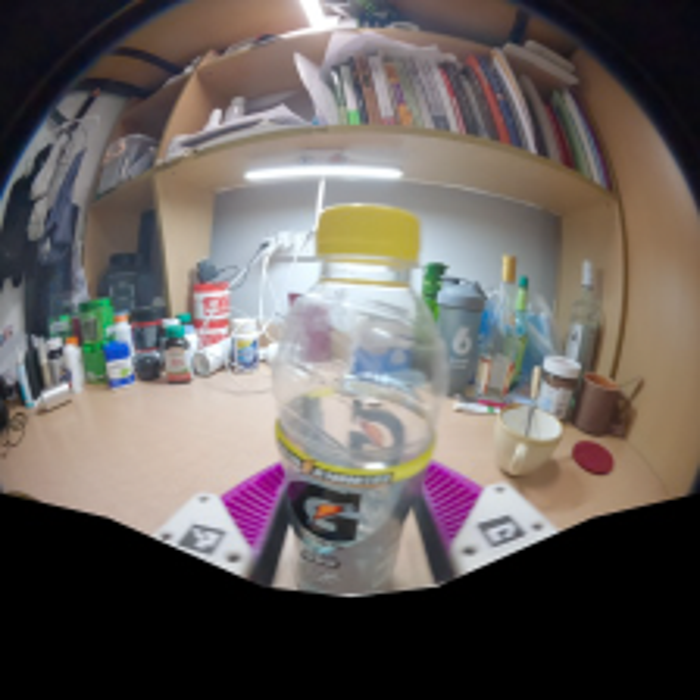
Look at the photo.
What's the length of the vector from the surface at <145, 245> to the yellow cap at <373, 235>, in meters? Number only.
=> 1.081
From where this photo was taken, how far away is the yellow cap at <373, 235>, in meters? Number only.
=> 0.079
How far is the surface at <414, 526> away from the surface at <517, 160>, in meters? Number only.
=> 0.561
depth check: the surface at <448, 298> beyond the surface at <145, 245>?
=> No.
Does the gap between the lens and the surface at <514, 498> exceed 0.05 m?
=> Yes.
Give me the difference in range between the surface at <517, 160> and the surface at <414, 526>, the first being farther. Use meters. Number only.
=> 0.117
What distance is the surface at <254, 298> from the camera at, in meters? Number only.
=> 0.793
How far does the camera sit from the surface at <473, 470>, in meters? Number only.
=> 0.283
